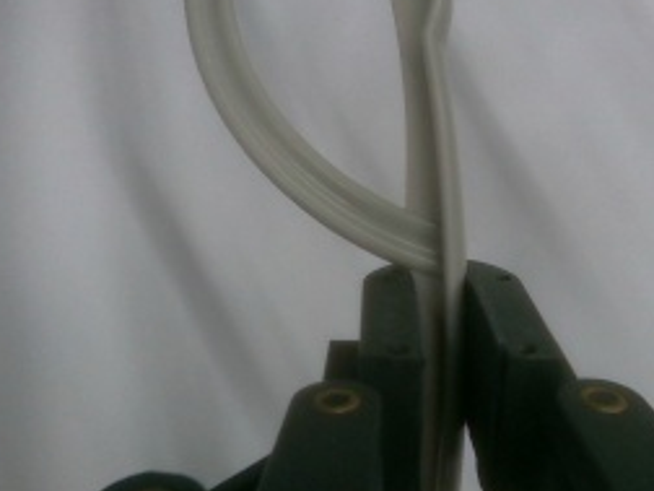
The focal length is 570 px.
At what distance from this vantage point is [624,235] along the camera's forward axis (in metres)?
0.196

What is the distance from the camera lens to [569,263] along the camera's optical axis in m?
0.190

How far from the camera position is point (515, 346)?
6.9cm

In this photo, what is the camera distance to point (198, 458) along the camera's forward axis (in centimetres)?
15.8

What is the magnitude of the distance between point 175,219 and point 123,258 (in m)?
0.019

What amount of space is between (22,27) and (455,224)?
0.163 m

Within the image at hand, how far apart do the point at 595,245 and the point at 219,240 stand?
0.424ft

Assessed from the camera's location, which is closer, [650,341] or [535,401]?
[535,401]

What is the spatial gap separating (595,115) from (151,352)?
177 millimetres

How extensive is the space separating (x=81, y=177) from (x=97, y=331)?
0.046m

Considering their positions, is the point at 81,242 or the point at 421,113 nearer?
the point at 421,113

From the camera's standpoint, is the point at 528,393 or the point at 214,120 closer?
the point at 528,393

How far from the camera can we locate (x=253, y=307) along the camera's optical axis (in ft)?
0.561

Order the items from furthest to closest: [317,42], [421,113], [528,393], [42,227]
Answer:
[317,42] > [42,227] > [421,113] > [528,393]

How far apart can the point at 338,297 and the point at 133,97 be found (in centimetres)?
8.9

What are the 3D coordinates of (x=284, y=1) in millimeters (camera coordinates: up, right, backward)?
(84, -14, -201)

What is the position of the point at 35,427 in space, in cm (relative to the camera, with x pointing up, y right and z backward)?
(-4.8, -7.6, -15.5)

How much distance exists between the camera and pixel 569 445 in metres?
0.060

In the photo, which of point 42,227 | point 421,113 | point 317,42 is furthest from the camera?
point 317,42

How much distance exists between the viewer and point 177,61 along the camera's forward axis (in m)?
0.189

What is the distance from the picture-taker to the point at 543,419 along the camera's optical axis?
0.223 feet

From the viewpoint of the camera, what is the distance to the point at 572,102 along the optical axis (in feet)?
0.684

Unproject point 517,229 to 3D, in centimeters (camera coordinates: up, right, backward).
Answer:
(0.5, 6.6, -19.1)
